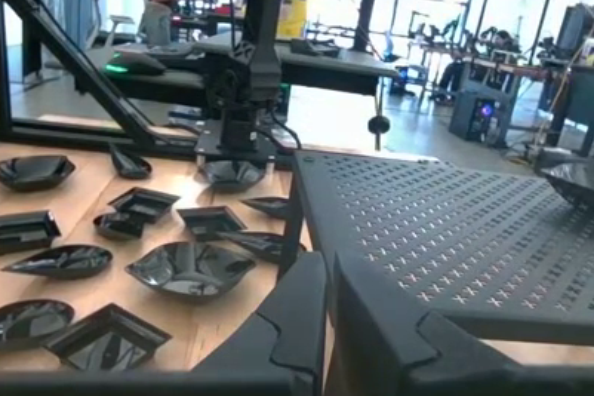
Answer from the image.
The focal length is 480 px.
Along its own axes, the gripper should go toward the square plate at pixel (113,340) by 13.3 centimeters to the left and 16.3 centimeters down.
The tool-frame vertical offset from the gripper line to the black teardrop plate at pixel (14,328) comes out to 14.9 centimeters down.
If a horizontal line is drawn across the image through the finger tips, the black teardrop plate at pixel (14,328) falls below it.
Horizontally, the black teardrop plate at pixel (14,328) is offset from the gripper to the left.
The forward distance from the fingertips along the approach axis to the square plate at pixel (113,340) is 18.5 centimeters.
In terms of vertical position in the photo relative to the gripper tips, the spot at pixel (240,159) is further up.
